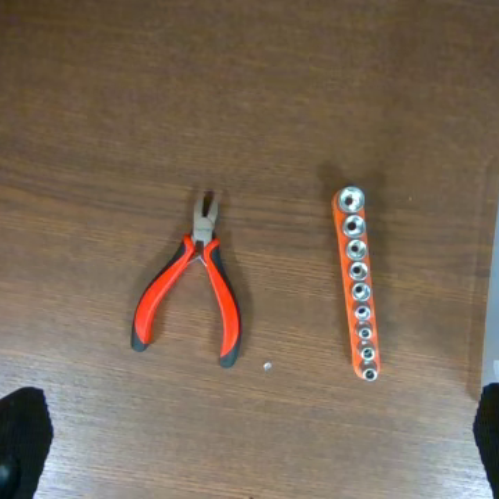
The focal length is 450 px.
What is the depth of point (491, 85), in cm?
28.6
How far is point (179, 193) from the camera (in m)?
0.296
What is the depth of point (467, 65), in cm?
28.6
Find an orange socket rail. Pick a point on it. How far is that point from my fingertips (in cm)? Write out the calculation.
Where the fingertips would meet: at (261, 409), depth ≈ 9.5 cm
Orange socket rail: at (349, 216), depth ≈ 27.1 cm
Forward = object depth − fingertip depth = 27.1 − 9.5 = 17.6 cm
Right of the fingertips ≈ 5.1 cm
Down from the fingertips ≈ -5.4 cm
Distance = √(forward² + right² + down²) = √(17.6² + 5.1² + (-5.4)²) = 19.1 cm
